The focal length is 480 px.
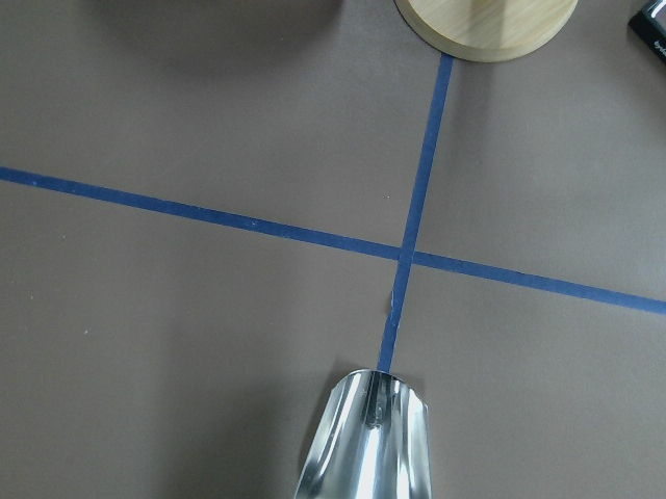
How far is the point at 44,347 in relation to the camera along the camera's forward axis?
0.36 meters

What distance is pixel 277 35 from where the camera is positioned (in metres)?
0.37

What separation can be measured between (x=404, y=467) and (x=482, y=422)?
69mm

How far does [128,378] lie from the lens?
0.36m

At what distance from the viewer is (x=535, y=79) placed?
372mm

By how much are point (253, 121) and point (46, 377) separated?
0.25m

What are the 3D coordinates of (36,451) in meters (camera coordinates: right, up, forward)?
(-0.222, -0.152, 0.357)

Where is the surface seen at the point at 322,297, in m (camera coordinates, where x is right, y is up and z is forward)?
(-0.009, -0.038, 0.364)

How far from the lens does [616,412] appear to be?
363 millimetres

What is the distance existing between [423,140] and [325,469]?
25.0 cm

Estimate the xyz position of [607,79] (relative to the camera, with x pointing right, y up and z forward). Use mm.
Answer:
(212, 131, 373)

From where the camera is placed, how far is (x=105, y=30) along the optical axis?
0.37 meters

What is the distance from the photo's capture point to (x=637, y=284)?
36.7 centimetres

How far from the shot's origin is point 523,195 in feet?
1.21

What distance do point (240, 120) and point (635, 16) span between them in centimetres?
31.4

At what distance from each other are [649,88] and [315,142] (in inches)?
10.37

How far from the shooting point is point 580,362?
14.34 inches

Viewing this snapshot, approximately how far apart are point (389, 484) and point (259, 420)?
4.10 inches
